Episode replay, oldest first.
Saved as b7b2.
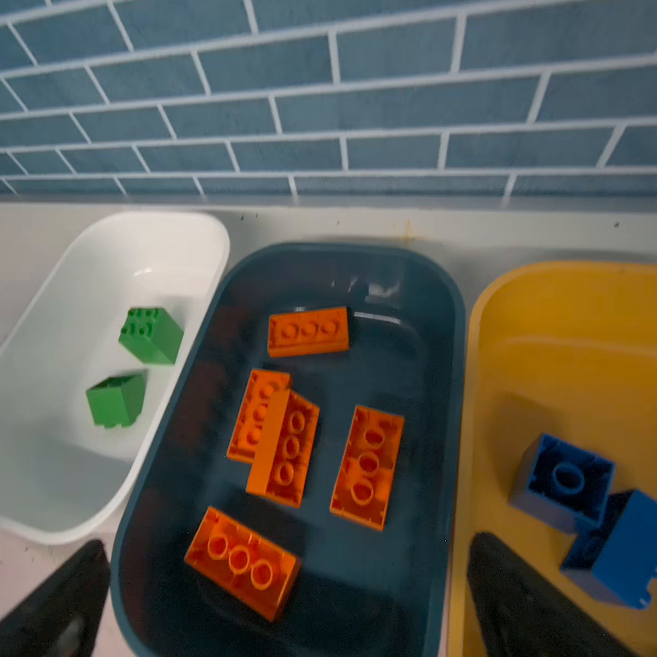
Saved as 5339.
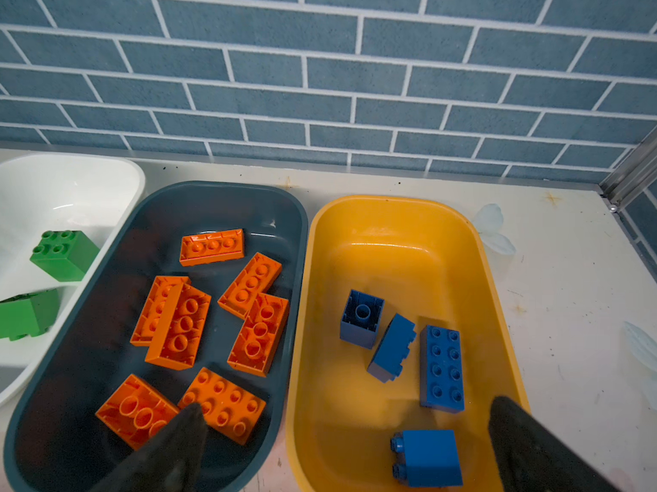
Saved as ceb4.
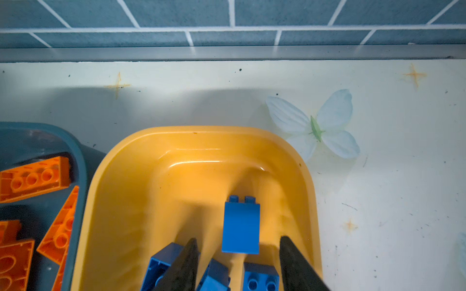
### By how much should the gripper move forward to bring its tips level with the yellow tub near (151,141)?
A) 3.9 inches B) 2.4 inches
B) 2.4 inches

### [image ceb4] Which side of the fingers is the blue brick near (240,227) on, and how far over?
0.2 inches right

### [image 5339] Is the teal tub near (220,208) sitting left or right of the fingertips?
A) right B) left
B) left

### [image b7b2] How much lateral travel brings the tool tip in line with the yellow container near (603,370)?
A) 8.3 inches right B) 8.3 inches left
A) 8.3 inches right

